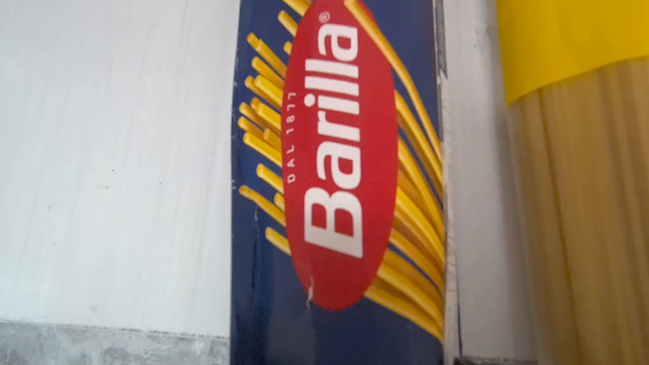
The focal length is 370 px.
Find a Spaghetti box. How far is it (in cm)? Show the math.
Pixel: (333, 133)
Edges: (233, 177), (444, 177)
Span in pixels = 444 - 233 = 211 px
Real span ~ 6.0 cm
Depth = focal length * real span / span in pixels = 370 * 6.0 / 211 = 10.5 cm
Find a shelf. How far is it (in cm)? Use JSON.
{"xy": [27, 104], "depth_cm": 18.2}
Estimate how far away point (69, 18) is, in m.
0.19
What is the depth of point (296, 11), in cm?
11.5
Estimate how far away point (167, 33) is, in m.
0.18
